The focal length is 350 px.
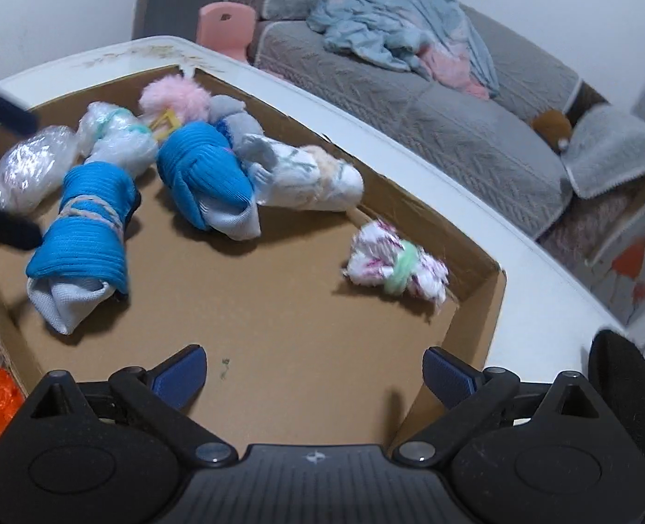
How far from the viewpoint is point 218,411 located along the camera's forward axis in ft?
0.436

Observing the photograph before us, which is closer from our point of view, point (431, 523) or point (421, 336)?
point (431, 523)

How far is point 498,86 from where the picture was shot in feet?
3.906

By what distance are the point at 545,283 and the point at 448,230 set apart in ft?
0.602

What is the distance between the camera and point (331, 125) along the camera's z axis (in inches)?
14.32

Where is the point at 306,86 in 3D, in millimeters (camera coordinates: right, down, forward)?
(-50, -590, 1051)

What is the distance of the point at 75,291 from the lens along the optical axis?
4.52 inches

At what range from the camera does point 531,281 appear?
298 millimetres

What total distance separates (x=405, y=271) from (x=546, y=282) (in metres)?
0.225

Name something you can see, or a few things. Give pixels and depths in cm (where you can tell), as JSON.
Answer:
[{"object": "white-and-green roll", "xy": [308, 183], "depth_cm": 18.9}, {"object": "pink chair", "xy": [224, 24], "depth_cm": 87.6}, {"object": "shallow cardboard box", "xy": [415, 203], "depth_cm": 21.9}, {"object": "green band", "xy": [396, 271]}]

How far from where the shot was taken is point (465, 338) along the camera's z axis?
161 mm

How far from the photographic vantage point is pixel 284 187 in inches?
7.20

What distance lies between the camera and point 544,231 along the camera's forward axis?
939mm

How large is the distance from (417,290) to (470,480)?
0.152 meters

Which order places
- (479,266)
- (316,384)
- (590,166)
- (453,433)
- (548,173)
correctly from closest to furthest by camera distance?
(453,433)
(316,384)
(479,266)
(590,166)
(548,173)

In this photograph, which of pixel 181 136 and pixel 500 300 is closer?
pixel 500 300

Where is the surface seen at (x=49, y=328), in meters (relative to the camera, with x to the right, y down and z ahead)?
(-0.132, 0.032, 0.126)

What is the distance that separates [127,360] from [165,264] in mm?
61
